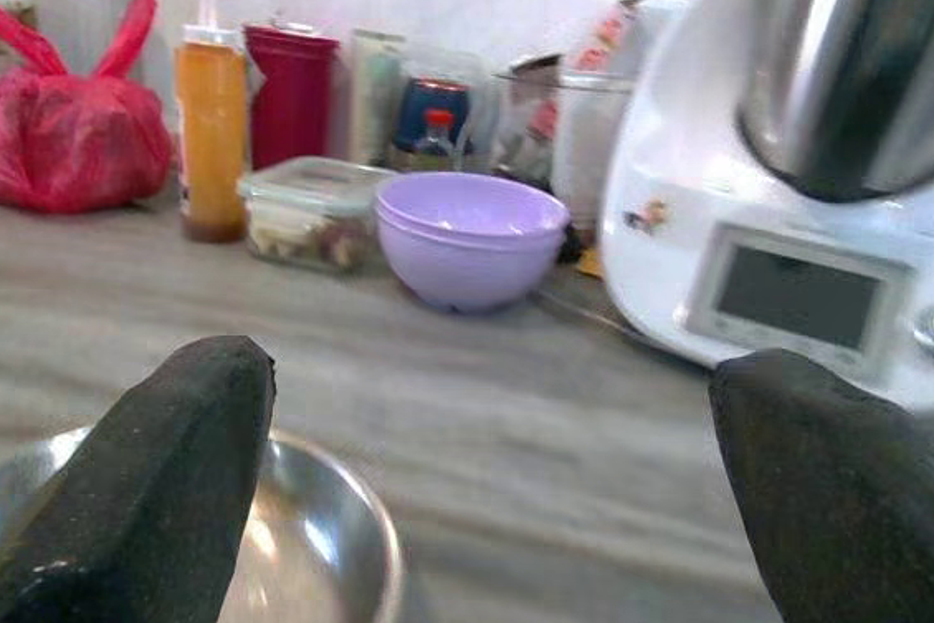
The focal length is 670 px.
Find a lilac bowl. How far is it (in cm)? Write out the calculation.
Pixel: (450, 204)
Endpoints: (377, 196), (568, 217)
Size in pixels = √((568 - 377)² + (217 - 196)²) = 192 px
True size ≈ 14.0 cm
Distance from the camera = focal length · true size / size in pixels = 670 · 14.0 / 192 = 48.9 cm
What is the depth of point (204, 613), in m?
0.07
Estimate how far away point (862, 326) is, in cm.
41.2
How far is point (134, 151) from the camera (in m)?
0.59
